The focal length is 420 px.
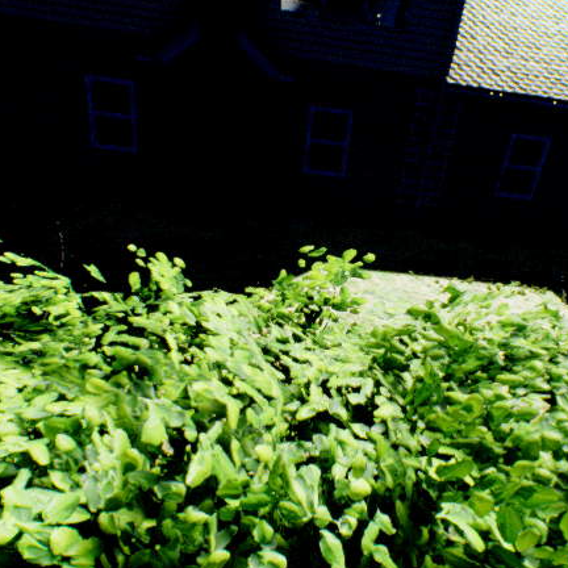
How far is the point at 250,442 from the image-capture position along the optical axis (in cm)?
163

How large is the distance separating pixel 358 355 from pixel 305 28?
29.7 feet

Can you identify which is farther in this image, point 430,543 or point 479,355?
point 479,355

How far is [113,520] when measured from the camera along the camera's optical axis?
1409mm

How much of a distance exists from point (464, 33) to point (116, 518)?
11882mm

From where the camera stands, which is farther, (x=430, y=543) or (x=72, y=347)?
(x=72, y=347)

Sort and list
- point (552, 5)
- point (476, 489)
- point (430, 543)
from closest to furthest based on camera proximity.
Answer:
point (476, 489)
point (430, 543)
point (552, 5)

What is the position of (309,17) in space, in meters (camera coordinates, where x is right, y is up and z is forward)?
(0.58, 5.76, 8.78)

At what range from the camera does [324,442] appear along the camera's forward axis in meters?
1.39

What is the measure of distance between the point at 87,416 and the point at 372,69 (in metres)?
9.72

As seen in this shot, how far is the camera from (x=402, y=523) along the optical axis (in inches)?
52.6

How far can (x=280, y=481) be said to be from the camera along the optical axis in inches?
51.9

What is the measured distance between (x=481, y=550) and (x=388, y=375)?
0.90m

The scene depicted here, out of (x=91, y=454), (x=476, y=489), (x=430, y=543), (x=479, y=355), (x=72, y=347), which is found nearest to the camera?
(x=476, y=489)

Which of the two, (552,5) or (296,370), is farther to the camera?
(552,5)

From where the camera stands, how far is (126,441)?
5.31 feet

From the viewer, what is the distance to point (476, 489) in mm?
1250

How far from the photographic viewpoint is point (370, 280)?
768 centimetres

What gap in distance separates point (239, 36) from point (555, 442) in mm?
9175

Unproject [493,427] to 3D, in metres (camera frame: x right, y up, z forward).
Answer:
(0.80, -0.54, 1.55)

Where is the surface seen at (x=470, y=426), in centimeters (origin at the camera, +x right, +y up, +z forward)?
(61, -46, 134)

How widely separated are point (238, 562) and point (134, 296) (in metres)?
1.41

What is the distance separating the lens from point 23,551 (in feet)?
4.03
